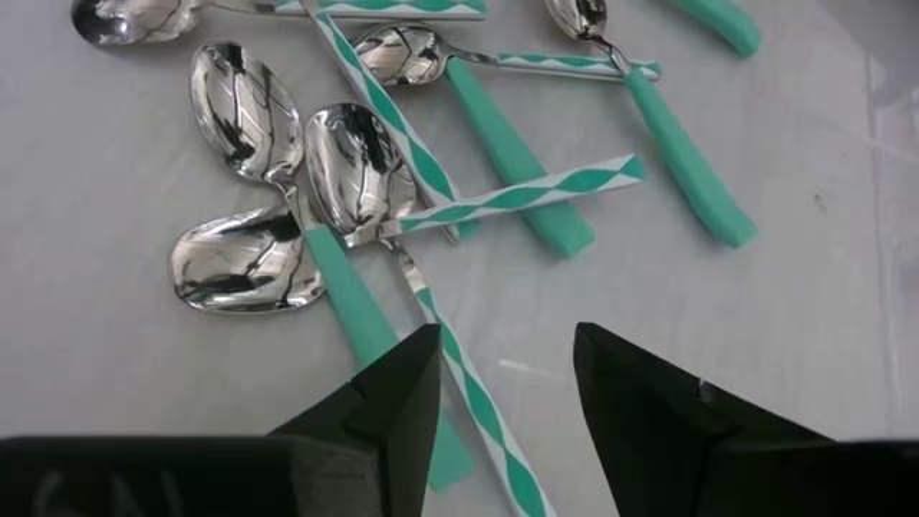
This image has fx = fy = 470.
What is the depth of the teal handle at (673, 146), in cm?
24.9
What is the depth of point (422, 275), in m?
0.197
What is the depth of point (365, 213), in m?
0.187
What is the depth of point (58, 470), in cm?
3.5
